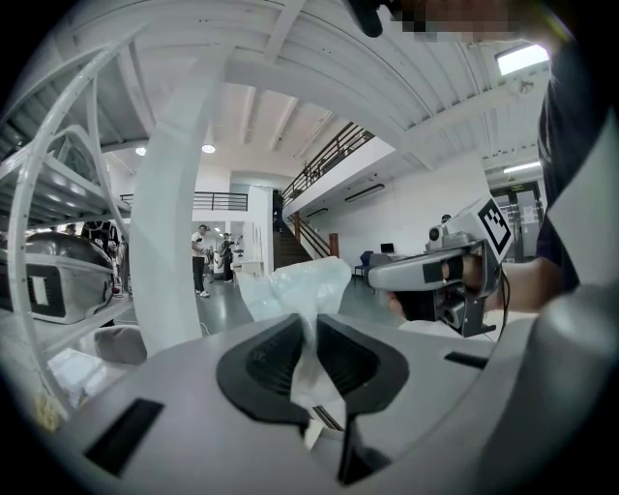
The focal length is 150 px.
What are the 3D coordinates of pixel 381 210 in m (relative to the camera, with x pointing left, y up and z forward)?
(-1.884, 0.903, 3.424)

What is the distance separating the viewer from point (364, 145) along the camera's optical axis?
220.1 cm

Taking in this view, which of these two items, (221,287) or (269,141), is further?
(269,141)

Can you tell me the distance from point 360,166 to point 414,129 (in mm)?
1110

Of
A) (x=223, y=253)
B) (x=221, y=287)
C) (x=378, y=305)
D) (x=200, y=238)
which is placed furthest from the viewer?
(x=223, y=253)

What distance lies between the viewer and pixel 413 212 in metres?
2.746

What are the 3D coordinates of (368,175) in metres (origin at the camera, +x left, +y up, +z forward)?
(-1.372, 1.595, 2.981)

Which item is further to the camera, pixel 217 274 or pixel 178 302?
pixel 217 274

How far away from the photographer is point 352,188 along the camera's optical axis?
3.681 m

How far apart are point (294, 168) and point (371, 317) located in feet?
22.051

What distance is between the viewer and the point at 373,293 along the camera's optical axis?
2.633 meters

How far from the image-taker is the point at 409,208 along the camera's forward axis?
2808 millimetres

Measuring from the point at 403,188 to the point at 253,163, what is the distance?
5.655 metres

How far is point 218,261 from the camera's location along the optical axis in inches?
168.63

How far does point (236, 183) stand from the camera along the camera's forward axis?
5.589m

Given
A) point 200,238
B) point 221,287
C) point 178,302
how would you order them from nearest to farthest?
point 178,302, point 200,238, point 221,287

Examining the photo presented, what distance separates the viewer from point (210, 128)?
3757 millimetres

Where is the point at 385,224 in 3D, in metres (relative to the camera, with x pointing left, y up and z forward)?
(-1.945, 0.523, 3.369)

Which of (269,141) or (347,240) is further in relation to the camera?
(269,141)

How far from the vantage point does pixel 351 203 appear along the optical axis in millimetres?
4233

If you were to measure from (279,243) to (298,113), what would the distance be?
4.691 m

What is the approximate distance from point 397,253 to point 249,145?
21.891 ft

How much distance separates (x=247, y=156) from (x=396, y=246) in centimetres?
635.7
